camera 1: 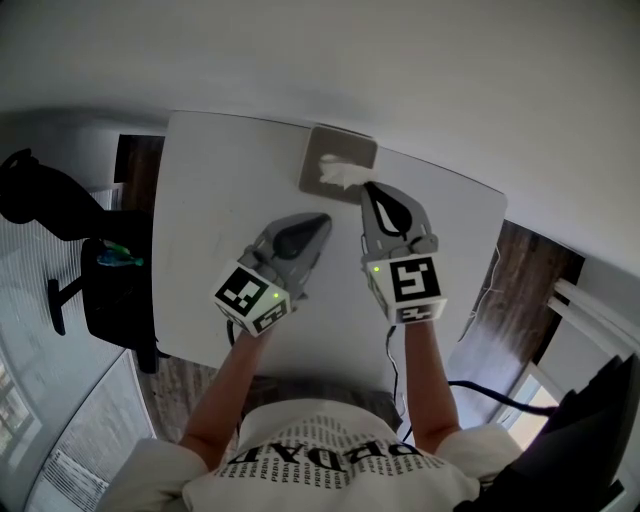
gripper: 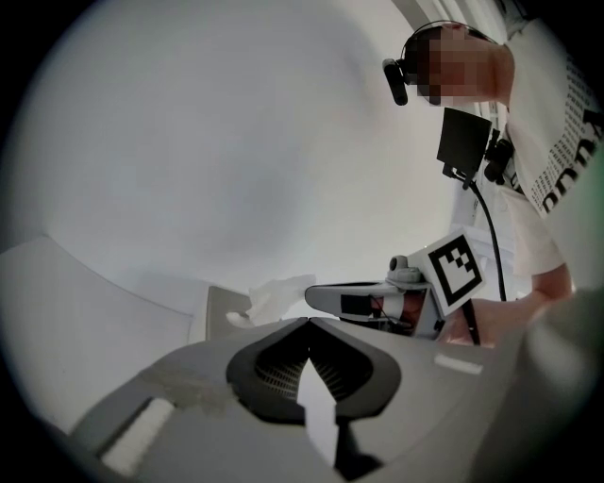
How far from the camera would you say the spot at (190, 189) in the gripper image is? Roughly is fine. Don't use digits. six inches
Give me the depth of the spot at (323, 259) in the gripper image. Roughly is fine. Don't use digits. thirteen inches
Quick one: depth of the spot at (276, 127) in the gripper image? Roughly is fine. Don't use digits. seven inches
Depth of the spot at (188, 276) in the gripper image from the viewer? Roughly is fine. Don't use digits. seven inches
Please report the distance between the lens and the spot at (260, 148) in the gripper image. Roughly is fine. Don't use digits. seven inches
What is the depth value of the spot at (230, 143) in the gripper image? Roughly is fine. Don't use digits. seven inches
